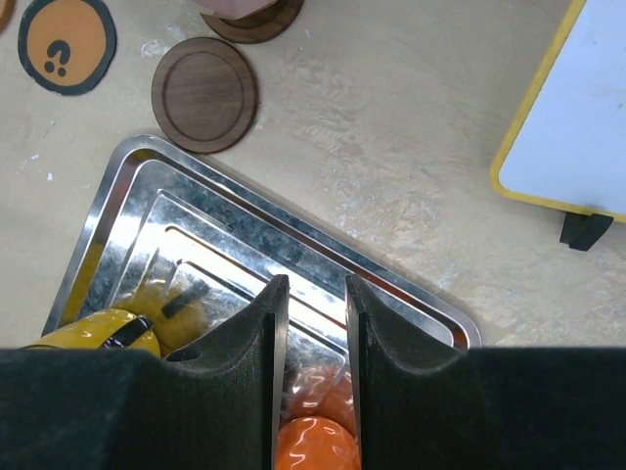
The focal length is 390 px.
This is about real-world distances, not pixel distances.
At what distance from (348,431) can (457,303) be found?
15.4 cm

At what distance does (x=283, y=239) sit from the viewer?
325mm

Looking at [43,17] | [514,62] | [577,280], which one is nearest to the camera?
[514,62]

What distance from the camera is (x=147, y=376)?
0.036m

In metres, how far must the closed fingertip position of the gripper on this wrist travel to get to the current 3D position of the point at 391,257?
0.177

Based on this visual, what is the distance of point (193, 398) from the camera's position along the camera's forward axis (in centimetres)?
4.7

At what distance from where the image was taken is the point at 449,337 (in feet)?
1.051

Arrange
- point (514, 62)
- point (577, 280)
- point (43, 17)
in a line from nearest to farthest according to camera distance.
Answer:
point (514, 62) → point (577, 280) → point (43, 17)

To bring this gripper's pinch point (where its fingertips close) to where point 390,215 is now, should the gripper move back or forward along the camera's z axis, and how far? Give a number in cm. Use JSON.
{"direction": "forward", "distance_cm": 16.1}

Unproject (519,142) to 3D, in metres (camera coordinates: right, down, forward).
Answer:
(0.127, -0.062, 0.241)

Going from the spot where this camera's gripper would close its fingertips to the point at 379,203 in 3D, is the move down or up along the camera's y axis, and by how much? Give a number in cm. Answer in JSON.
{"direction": "up", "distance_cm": 4.5}

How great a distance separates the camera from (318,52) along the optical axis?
0.970ft

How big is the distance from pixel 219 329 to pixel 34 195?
1.181 feet

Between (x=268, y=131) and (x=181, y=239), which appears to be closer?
(x=268, y=131)

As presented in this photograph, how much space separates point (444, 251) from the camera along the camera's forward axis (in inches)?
12.17

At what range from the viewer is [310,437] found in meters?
0.321

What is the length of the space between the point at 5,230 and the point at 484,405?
45.8 centimetres

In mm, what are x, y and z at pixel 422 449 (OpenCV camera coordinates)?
(14, 29, 52)

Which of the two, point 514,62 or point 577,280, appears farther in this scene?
point 577,280

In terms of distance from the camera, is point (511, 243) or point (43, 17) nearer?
point (511, 243)

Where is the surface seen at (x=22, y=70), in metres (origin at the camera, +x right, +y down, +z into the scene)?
(-0.259, -0.149, 0.332)

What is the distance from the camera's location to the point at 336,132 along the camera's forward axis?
0.999 ft

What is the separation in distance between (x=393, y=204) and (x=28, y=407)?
0.292 metres

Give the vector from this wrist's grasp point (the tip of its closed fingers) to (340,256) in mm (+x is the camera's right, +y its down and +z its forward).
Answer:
(18, -3, 163)

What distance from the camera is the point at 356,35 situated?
29.0 centimetres

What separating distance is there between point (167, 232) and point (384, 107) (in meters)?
0.213
